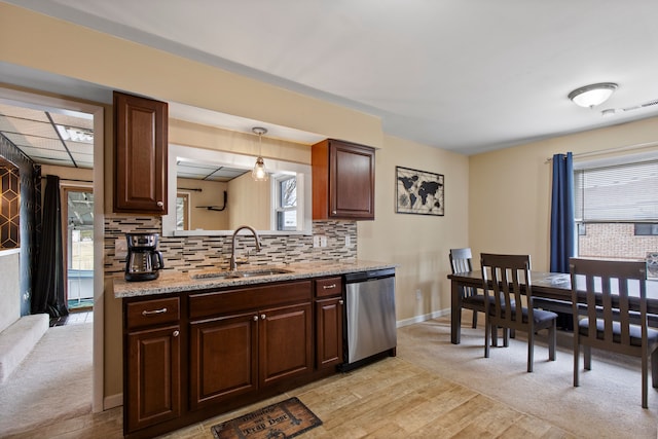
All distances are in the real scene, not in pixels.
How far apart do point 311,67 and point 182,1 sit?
0.91 m

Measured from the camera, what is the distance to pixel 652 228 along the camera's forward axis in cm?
328

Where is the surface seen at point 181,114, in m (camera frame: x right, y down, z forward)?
(-1.13, -0.80, 2.34)

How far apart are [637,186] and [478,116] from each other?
2000 millimetres

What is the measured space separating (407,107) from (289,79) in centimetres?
123

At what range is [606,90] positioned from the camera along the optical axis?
2508mm

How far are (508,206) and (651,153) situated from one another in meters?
1.51

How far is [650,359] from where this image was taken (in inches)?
97.8

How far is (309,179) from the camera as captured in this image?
3.19 metres

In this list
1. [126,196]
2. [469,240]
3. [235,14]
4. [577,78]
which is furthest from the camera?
[469,240]

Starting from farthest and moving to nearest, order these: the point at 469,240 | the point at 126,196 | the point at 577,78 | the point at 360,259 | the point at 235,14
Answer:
the point at 469,240
the point at 360,259
the point at 577,78
the point at 126,196
the point at 235,14

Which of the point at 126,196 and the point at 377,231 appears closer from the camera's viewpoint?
the point at 126,196

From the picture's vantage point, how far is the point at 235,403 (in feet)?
6.99

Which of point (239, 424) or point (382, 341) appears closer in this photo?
point (239, 424)

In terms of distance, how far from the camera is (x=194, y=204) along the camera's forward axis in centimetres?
258

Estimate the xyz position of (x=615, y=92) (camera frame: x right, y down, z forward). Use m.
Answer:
(2.48, -1.10, 2.64)

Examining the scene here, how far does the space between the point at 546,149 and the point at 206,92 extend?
13.5ft

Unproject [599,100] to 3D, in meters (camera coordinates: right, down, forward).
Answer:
(2.30, -1.01, 2.59)

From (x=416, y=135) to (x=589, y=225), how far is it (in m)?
2.38

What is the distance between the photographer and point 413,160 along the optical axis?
421cm

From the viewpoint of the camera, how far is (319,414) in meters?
2.07

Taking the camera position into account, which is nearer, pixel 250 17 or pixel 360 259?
pixel 250 17

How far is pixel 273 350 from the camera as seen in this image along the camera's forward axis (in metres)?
2.26
